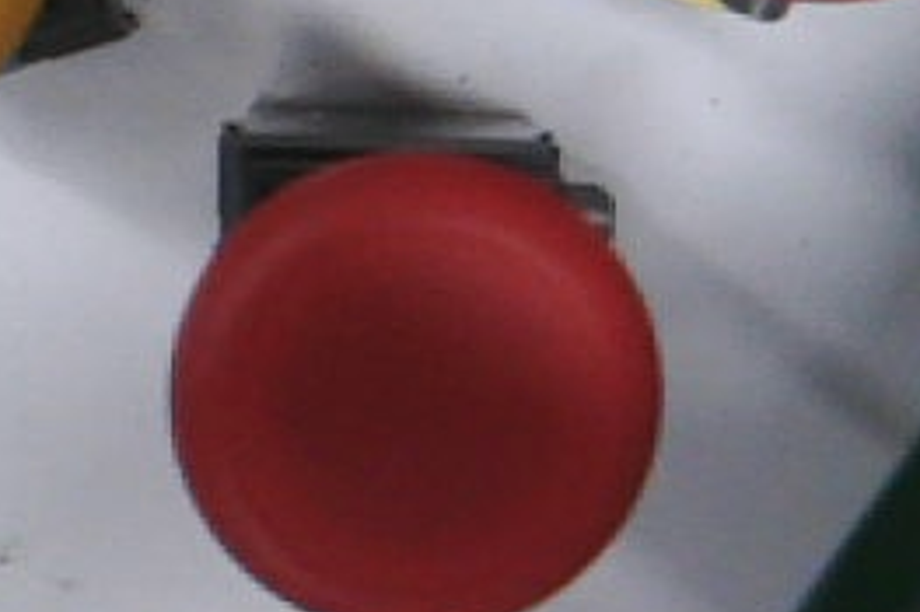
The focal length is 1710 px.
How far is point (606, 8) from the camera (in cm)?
20.3
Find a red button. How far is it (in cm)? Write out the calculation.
Pixel: (418, 389)
Endpoints: (173, 393), (662, 393)
Span in pixels = 662 − 173 = 489 px
Real span ≈ 3.8 cm
Depth = focal length × real span ÷ span in pixels = 1710 × 3.8 ÷ 489 = 13.3 cm
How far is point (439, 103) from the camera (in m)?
0.20
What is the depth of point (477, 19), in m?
0.20
